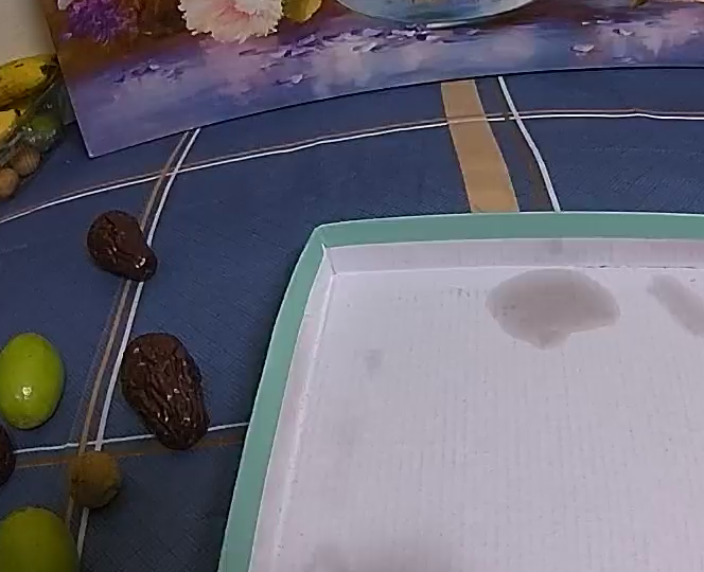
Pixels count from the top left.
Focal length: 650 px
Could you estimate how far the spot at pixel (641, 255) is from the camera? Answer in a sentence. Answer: The camera sees the spot at pixel (641, 255) at a depth of 29.9 cm.
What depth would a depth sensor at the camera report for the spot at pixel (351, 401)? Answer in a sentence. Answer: Relative to the camera, the spot at pixel (351, 401) sits at a depth of 27.4 cm.
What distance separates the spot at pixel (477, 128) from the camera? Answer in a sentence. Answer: The z-distance from the camera to the spot at pixel (477, 128) is 41.4 cm.
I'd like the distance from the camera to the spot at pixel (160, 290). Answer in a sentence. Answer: The distance from the camera to the spot at pixel (160, 290) is 36.0 cm.
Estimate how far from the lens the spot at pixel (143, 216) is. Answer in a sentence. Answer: From the look of it, the spot at pixel (143, 216) is 41.9 cm from the camera.
